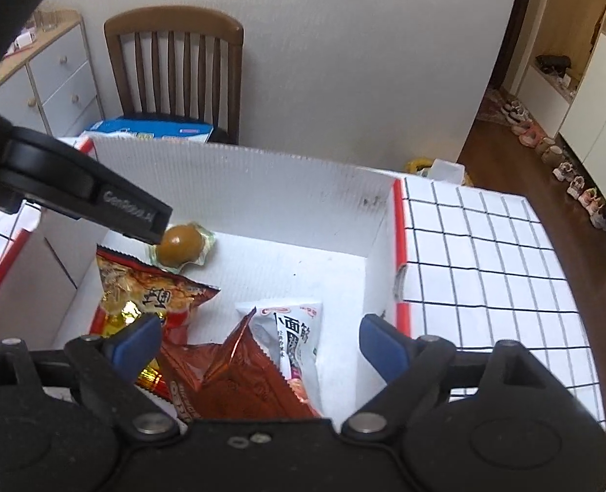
Is the point at 344,204 or is the point at 447,360 the farther one from the camera?
[1] the point at 344,204 [2] the point at 447,360
[1]
Is the point at 287,362 or is the point at 326,97 the farther one from the camera?
[1] the point at 287,362 [2] the point at 326,97
[2]
Is the point at 82,228 or is the point at 328,133 the farther one from the camera?
[1] the point at 328,133 [2] the point at 82,228
[1]
